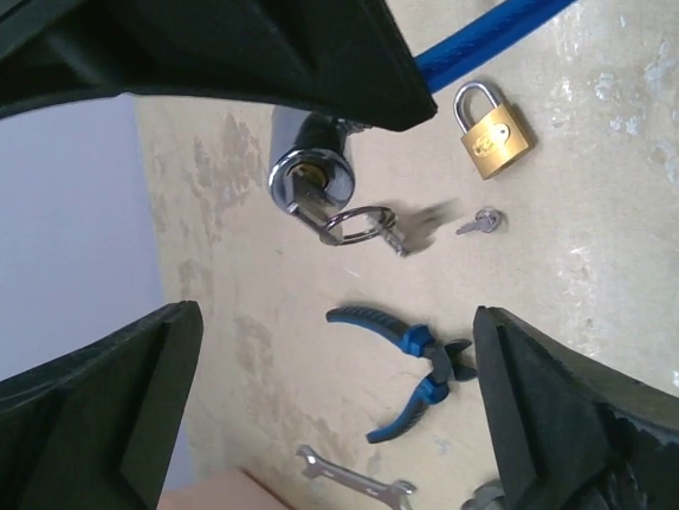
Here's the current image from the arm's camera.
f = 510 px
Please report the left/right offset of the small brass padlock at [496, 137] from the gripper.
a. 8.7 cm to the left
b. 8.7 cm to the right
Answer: b
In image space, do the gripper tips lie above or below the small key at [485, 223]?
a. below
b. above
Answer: a
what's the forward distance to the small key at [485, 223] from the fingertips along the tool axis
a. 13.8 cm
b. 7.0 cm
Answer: a
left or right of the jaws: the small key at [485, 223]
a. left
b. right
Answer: b
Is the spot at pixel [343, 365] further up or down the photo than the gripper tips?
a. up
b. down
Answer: b
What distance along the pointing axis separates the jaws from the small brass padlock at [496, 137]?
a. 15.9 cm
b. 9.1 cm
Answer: a
